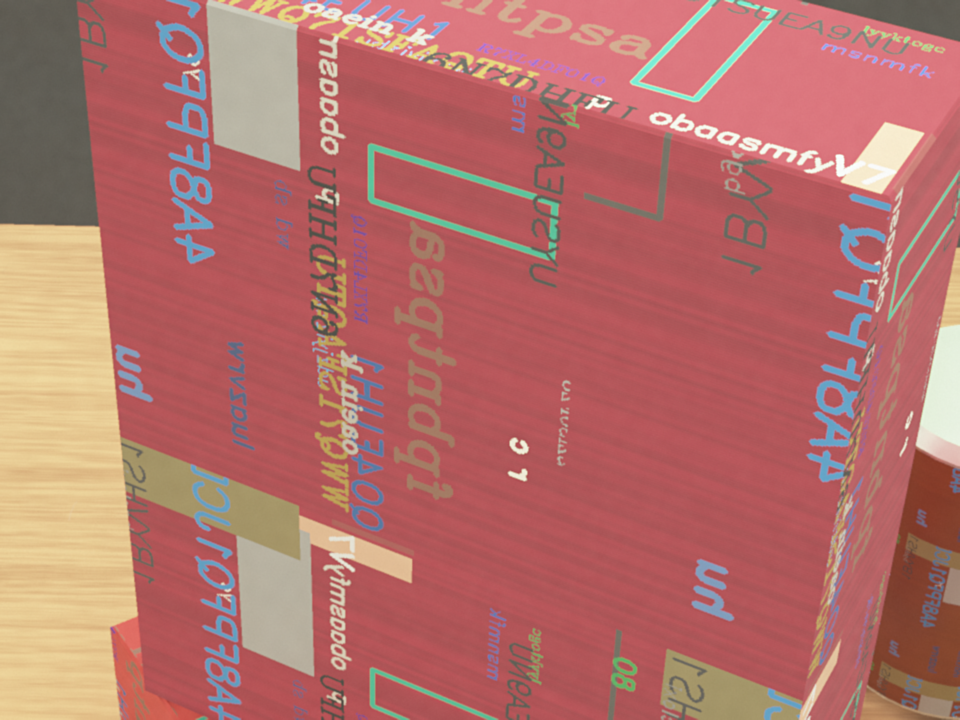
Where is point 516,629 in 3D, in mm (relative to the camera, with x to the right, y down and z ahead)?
(8, 59, 452)

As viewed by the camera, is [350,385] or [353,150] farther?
[350,385]

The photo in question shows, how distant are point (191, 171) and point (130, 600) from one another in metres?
0.304

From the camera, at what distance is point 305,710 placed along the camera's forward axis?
1.656 feet

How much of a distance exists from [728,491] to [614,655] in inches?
2.32

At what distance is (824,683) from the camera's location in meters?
0.439

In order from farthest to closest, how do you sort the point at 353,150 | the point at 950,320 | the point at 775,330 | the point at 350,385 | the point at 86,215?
the point at 86,215
the point at 950,320
the point at 350,385
the point at 353,150
the point at 775,330

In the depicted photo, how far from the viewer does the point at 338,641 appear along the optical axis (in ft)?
1.588

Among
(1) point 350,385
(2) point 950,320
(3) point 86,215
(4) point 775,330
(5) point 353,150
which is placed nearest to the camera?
(4) point 775,330

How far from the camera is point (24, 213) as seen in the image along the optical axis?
3.496 feet

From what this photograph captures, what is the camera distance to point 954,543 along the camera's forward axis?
0.617 metres

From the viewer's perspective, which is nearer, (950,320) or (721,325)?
(721,325)

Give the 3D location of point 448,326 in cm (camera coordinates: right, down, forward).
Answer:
(-0.6, -0.7, 41.3)

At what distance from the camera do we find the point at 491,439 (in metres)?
0.424

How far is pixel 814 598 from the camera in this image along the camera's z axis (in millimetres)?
404

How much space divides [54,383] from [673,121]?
1.545ft

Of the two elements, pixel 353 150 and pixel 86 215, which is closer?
pixel 353 150

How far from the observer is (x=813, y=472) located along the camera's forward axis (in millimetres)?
388

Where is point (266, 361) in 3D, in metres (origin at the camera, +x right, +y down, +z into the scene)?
(-0.046, 0.000, 0.444)

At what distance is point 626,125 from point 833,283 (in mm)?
46

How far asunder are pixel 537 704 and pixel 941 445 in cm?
19.5

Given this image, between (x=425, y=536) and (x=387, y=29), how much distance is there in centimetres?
11.8

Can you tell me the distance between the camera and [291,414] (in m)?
0.449
